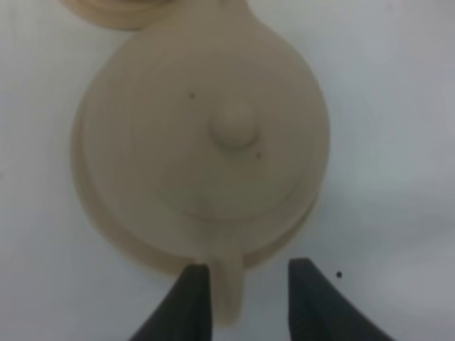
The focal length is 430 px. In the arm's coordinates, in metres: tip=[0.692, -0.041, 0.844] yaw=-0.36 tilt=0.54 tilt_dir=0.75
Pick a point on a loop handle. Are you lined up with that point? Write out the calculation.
Loop handle: at (227, 284)
Where the gripper would land: (184, 251)
Gap right in the picture: about 0.022 m
Gap up in the picture: about -0.015 m
Picture right, in the arm's axes = (cos(yaw), sin(yaw)) = (cos(-0.36), sin(-0.36)) = (0.936, -0.352)
Picture up, in the arm's axes = (-sin(yaw), cos(yaw)) = (0.352, 0.936)
Move = gap right * picture right + gap up * picture up = 0.022 * (0.936, -0.352) + (-0.015) * (0.352, 0.936) = (0.015, -0.022) m
Target = tip + move = (0.692, -0.041) + (0.015, -0.022) = (0.707, -0.063) m
Length of the move = sqrt(0.015^2 + (-0.022)^2) = 0.027 m
Lined up (within 0.02 m)? 0.027 >= 0.02, so no
